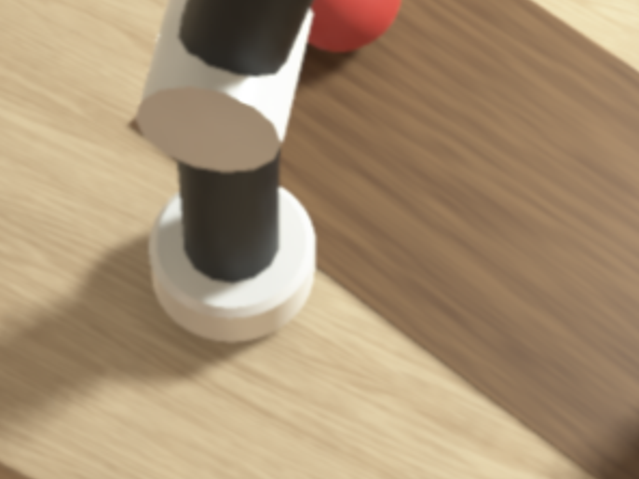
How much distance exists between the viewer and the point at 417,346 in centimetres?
103.9

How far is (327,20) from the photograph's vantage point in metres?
1.086

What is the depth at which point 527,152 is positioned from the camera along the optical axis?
43.28 inches

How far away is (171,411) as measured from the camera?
1.018 meters
